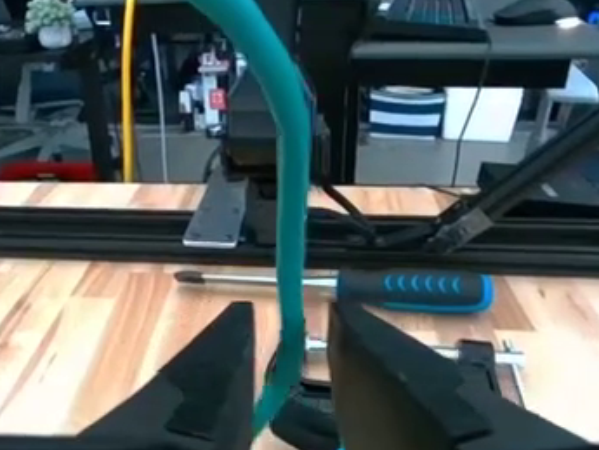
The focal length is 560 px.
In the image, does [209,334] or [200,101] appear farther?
[200,101]

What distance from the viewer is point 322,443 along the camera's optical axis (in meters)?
0.308

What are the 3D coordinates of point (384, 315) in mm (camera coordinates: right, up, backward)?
(66, -73, -466)

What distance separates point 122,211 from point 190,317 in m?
0.179

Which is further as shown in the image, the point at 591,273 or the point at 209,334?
the point at 591,273

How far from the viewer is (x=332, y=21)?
0.821 metres

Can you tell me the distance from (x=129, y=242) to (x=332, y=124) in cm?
46.3

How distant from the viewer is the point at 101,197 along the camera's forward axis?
0.657 m

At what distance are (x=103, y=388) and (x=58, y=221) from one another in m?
0.246

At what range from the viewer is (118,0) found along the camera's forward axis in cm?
84.5

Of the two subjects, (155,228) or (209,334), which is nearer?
(209,334)

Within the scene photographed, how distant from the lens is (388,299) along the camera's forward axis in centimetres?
46.1

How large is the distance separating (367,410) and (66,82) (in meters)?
2.863

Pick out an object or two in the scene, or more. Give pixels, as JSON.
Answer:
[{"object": "thin teal flexible cord", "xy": [294, 165]}]

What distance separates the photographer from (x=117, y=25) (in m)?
0.887

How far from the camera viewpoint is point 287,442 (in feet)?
1.054

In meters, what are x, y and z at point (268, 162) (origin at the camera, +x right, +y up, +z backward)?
(-0.027, 0.051, -0.462)

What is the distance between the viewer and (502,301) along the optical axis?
0.491 m
